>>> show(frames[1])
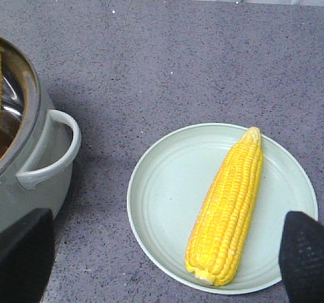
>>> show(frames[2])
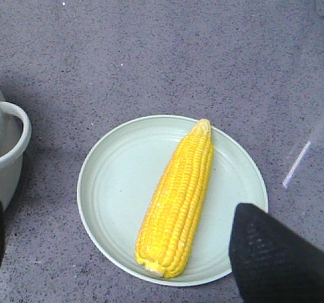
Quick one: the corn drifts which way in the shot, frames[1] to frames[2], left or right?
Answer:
left
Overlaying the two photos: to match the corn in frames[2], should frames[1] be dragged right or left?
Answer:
left
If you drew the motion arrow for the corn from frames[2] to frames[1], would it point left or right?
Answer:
right
